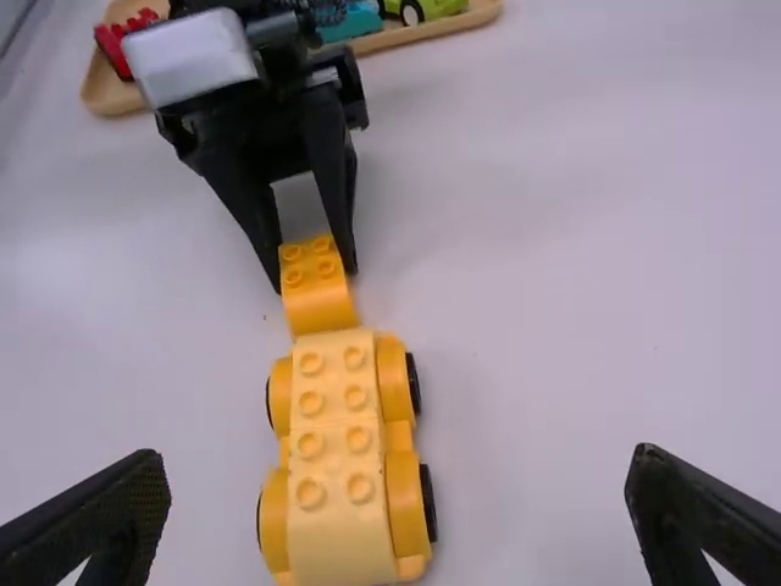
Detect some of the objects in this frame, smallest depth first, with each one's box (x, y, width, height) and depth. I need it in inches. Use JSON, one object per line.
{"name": "yellow toy car", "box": [256, 237, 181, 349], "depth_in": 5.9}
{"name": "red toy block", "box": [94, 7, 66, 75], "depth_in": 16.2}
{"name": "wooden tray", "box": [81, 0, 422, 116], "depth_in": 16.5}

